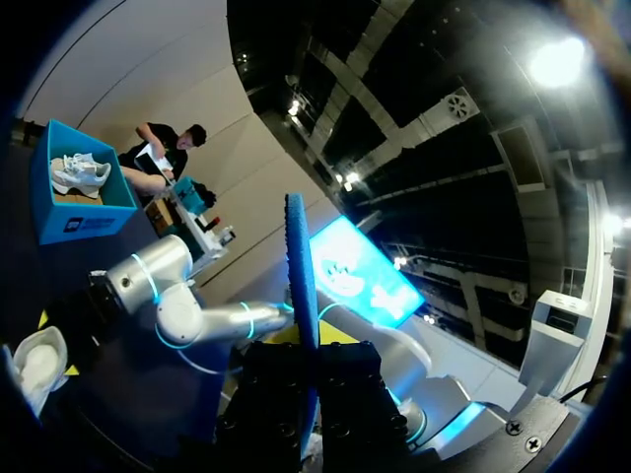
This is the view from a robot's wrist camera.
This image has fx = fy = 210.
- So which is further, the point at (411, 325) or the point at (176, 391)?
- The point at (411, 325).
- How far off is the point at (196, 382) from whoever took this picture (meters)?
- 0.45 meters.
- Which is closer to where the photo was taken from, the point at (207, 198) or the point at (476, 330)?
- The point at (207, 198).
